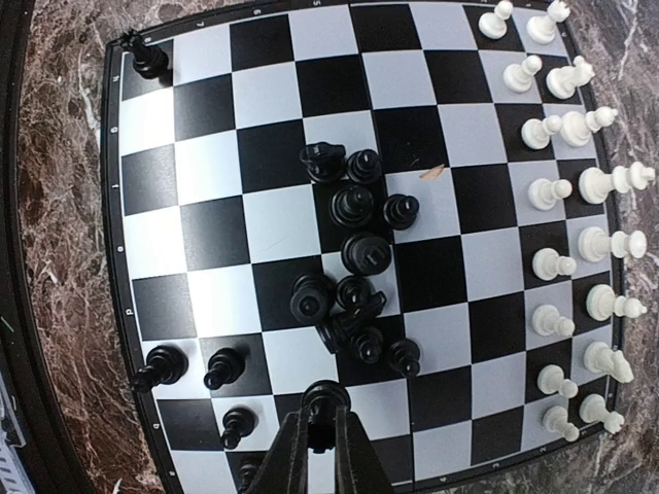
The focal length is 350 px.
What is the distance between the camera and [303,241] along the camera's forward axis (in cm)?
15.5

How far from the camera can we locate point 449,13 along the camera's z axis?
0.15 metres

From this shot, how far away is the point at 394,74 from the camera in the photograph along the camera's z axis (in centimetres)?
15.4

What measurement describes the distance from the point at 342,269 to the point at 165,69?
0.14 metres

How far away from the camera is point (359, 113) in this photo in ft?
0.51

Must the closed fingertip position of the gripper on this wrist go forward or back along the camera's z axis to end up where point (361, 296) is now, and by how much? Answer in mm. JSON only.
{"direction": "forward", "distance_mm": 39}

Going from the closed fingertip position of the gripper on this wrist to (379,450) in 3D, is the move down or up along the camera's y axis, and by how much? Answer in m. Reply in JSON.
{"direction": "down", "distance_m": 0.049}

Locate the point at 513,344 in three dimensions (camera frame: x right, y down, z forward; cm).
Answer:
(9.6, 4.8, 15.3)

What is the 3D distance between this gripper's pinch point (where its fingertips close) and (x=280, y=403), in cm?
6.8

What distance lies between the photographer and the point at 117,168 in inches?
6.16

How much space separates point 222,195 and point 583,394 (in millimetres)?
224

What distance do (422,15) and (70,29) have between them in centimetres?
23.5

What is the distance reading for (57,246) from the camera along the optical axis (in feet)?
0.57

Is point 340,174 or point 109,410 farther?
point 109,410

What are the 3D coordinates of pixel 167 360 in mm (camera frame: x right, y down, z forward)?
(-71, 52, 148)

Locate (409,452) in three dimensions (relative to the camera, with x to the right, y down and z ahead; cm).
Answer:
(4.5, 10.4, 15.5)

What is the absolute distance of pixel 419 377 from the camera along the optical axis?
15.4 cm

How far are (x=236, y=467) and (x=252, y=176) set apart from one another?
0.15 meters

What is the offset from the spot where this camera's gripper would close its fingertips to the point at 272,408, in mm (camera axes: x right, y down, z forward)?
(-23, 24, 62)

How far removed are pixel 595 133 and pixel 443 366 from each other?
0.512 ft

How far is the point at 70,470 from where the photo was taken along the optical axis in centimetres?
17.5

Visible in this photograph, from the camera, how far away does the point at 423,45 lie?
0.15m

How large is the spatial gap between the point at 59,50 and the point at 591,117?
328 mm
